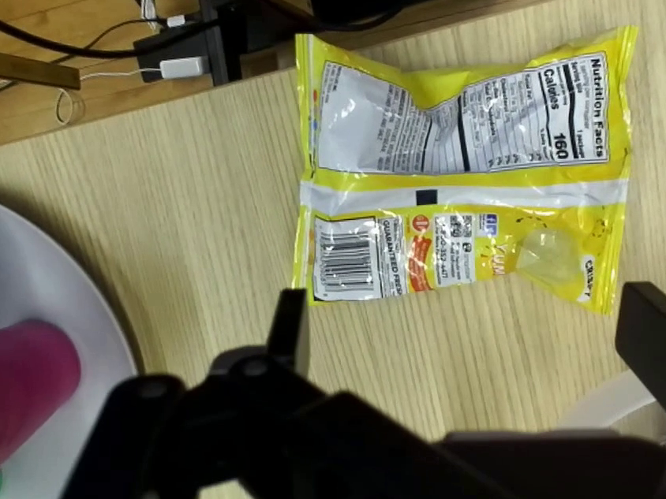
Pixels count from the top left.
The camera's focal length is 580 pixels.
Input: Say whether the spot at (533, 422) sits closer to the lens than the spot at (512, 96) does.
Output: no
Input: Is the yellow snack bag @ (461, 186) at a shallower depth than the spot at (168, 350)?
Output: yes
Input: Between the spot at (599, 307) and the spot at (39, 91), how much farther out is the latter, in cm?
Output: 84.7 centimetres.
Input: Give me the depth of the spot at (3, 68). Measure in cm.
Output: Close to 40.3 centimetres.
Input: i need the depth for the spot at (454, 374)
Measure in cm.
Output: The spot at (454, 374) sits about 31.3 centimetres away.
